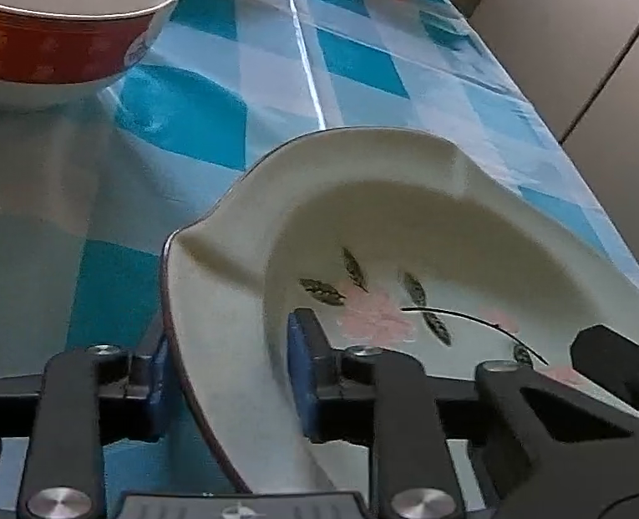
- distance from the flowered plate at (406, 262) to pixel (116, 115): 11.2 cm
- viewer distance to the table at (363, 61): 33.8 cm
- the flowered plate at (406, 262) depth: 20.9 cm
